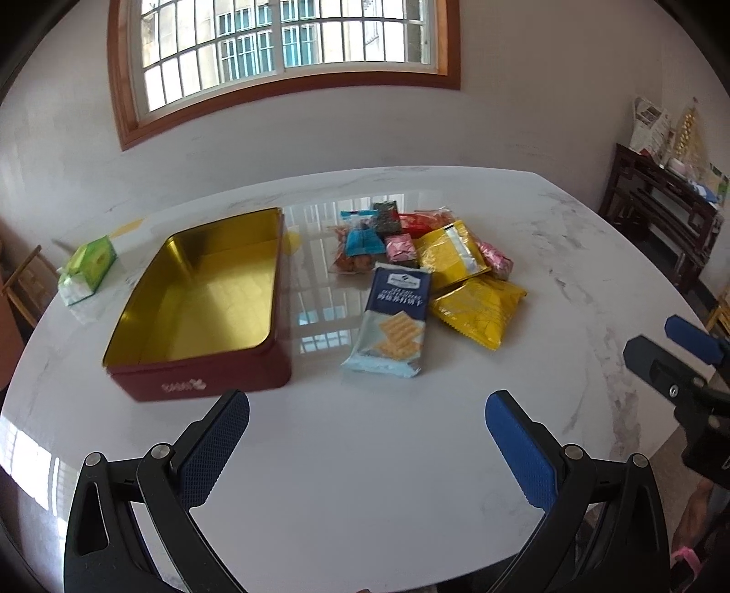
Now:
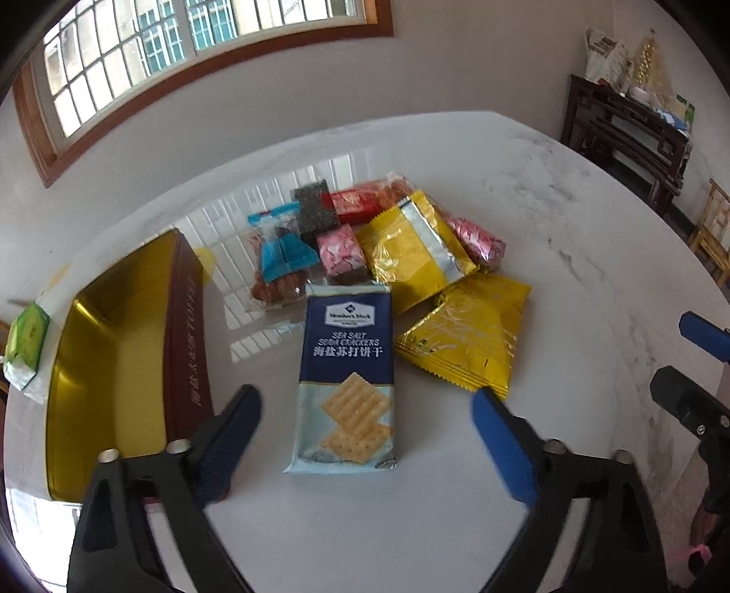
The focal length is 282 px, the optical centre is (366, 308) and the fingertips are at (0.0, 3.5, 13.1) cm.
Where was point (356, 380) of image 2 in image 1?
[403, 315]
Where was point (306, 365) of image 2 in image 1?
[372, 302]
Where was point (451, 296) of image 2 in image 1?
[470, 283]
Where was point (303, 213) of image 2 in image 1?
[379, 219]
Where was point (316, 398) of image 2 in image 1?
[376, 320]
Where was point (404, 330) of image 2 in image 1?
[436, 297]
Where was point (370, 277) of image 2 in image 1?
[418, 267]
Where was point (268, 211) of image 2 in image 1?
[355, 211]
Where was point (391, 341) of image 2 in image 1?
[427, 300]
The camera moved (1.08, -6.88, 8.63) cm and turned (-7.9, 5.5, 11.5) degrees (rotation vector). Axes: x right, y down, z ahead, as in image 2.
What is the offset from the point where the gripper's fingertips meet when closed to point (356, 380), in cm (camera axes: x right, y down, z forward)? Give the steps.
In image 1: (403, 315)
Lens distortion: small
With the camera's turn undone = (403, 315) rotated by (7.9, -5.5, -11.5) degrees = (373, 271)
Parallax in y = 271 - 380 = -109 px
Pixels from centre = 271 - 308 = -37 px
Depth = (focal length * move down - pixels from centre * move ahead) / parallax = (282 * (-6.88) - (-37) * 8.63) / (-109) = (-1940.16 - (-319.31)) / (-109) = -1620.85 / (-109) = 14.9 cm
Right of the camera = (x - centre x) * depth / focal length = (356 - 366) * 14.9 / 282 = -0.5 cm
Down from the camera = (y - centre y) * depth / focal length = (380 - 308) * 14.9 / 282 = 3.8 cm
From the fingertips = (right, down, depth) - fingertips = (-0.5, 3.8, 14.9) - (0.0, 3.5, 13.1) = (-0.5, 0.3, 1.8) cm
Is that point where the fingertips would close? no
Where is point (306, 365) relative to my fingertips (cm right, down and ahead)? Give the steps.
In image 1: (372, 302)
Lens distortion: small
With the camera's turn undone = (372, 302) rotated by (7.9, -5.5, -11.5) degrees = (340, 265)
Parallax in y = 265 - 365 = -100 px
Pixels from centre = 265 - 308 = -43 px
Depth = (focal length * move down - pixels from centre * move ahead) / parallax = (282 * (-6.88) - (-43) * 8.63) / (-100) = (-1940.16 - (-371.09)) / (-100) = -1569.07 / (-100) = 15.7 cm
Right of the camera = (x - centre x) * depth / focal length = (306 - 366) * 15.7 / 282 = -3.3 cm
Down from the camera = (y - centre y) * depth / focal length = (365 - 308) * 15.7 / 282 = 3.2 cm
From the fingertips = (right, down, depth) - fingertips = (-3.3, 3.2, 15.7) - (0.0, 3.5, 13.1) = (-3.3, -0.3, 2.6) cm
Is that point where the fingertips would close? no
